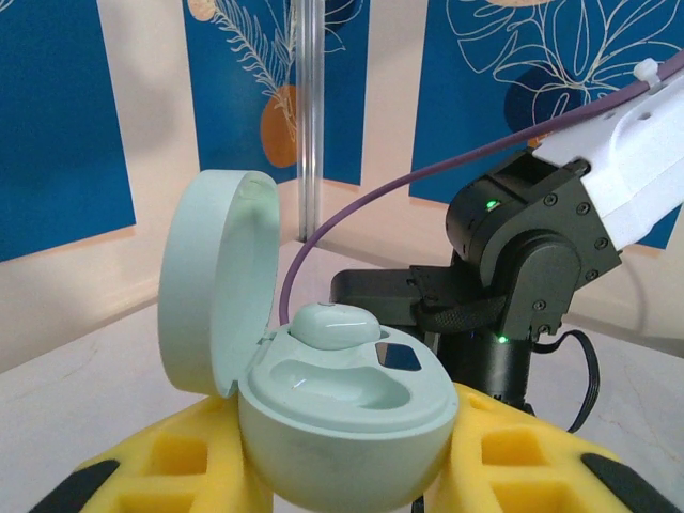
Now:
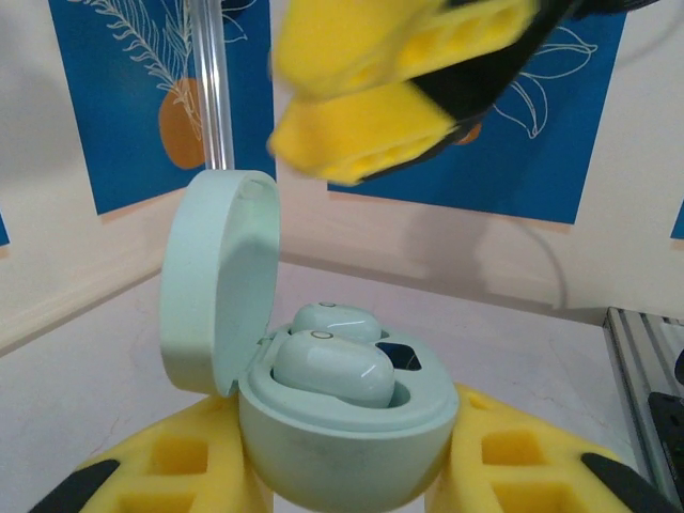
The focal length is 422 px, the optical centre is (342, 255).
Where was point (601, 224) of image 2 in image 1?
out of view
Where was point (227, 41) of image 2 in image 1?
[326, 51]
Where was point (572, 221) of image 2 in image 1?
[663, 246]
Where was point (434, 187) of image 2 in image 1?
hidden
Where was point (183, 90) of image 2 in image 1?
[283, 96]
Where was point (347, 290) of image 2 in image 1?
hidden
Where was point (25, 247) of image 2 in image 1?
[148, 227]
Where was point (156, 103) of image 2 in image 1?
[260, 107]
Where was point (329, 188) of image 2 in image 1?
[410, 193]
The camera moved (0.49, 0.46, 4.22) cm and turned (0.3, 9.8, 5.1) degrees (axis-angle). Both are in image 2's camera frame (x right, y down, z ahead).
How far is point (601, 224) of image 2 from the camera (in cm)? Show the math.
Match in image 1: out of view, so can't triangulate
Estimated depth ≈ 62.2 cm
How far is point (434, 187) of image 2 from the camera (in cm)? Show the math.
Match in image 1: hidden, so can't triangulate
Estimated depth ≈ 70.4 cm
